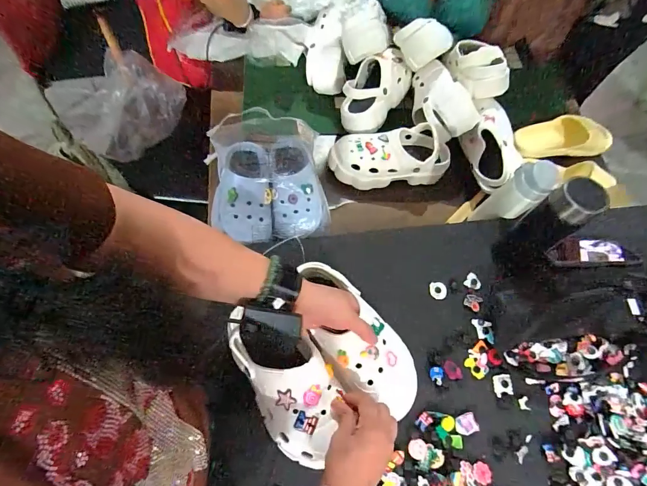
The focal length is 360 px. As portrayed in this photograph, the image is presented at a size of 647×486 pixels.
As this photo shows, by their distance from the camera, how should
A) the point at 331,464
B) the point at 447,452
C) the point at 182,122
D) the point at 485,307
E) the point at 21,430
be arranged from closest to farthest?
the point at 21,430 < the point at 331,464 < the point at 447,452 < the point at 485,307 < the point at 182,122

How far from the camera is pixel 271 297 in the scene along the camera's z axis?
1.392ft

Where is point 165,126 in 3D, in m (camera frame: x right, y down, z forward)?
(-0.496, -0.366, 1.134)

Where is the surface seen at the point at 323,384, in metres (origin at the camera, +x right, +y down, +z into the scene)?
(0.000, 0.185, 0.473)

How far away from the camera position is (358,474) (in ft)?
1.261

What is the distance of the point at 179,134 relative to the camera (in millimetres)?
1131

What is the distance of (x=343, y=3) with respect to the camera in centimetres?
78.9

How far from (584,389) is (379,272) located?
1.175 feet

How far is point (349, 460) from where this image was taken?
387 mm

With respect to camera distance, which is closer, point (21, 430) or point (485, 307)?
point (21, 430)

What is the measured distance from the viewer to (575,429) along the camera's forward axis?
20.99 inches

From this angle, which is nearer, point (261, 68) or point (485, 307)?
point (485, 307)

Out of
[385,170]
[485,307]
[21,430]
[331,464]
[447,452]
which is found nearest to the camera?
[21,430]

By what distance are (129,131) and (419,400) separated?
1.129 metres

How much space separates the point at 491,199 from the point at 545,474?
1.578ft

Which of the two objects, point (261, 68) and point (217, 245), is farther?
point (261, 68)

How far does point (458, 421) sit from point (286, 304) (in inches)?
12.89

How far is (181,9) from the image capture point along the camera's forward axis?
2.918 ft

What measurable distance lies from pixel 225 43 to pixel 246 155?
38.5 cm

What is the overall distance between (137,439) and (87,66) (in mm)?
1322

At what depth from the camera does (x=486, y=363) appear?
575 millimetres

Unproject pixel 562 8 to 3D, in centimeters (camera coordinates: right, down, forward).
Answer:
(59.5, -58.5, 90.1)

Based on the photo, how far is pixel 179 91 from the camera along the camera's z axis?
1.110 meters
